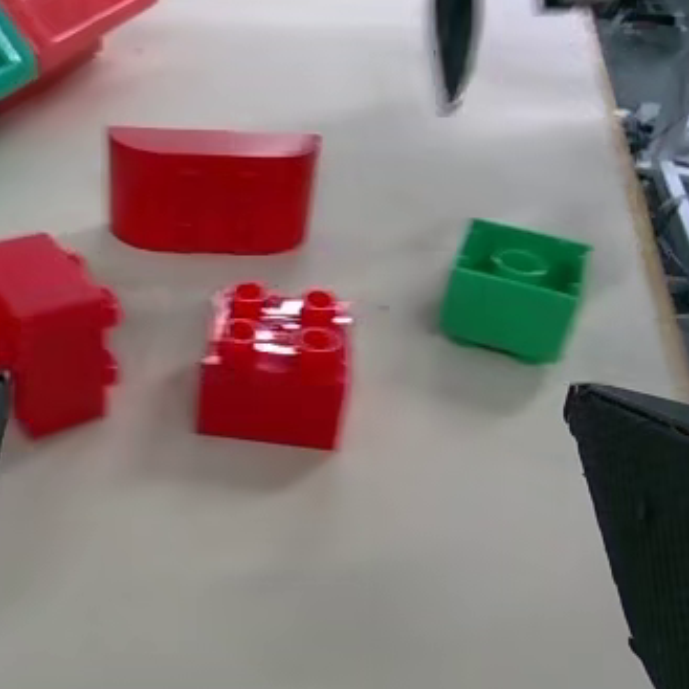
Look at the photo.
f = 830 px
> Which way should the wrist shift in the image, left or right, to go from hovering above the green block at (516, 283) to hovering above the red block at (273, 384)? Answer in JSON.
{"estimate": "left"}
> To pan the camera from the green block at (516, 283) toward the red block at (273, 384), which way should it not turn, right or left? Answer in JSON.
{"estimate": "right"}
